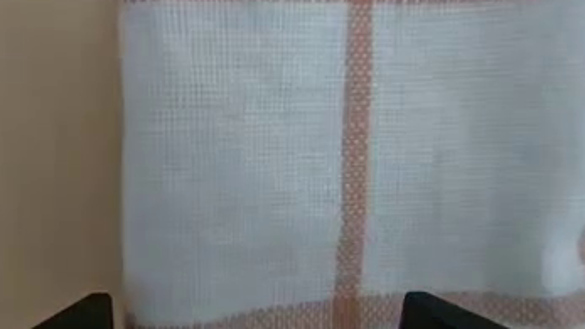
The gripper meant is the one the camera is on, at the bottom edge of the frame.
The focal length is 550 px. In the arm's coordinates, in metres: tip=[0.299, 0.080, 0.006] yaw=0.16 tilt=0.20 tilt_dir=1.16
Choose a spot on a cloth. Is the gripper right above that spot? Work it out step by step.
Cloth: pixel (442, 97)
Spot straight below the gripper: (259, 308)
Error right in the image ≈ 0.037 m
Error up in the image ≈ 0.044 m
Image right, in the arm's axes = (cos(yaw), sin(yaw)) = (cos(0.16), sin(0.16)) = (0.987, 0.159)
Image up, in the arm's axes = (-sin(yaw), cos(yaw)) = (-0.159, 0.987)
Move = error right × image right + error up × image up = 0.037 × (0.987, 0.159) + 0.044 × (-0.159, 0.987) = (0.030, 0.049) m
New position = tip + move = (0.299, 0.080) + (0.030, 0.049) = (0.329, 0.129) m
Distance to move = √(0.030² + 0.049²) = 0.057 m
Lined up (within 0.02 m)? 0.057 ≥ 0.02, so no
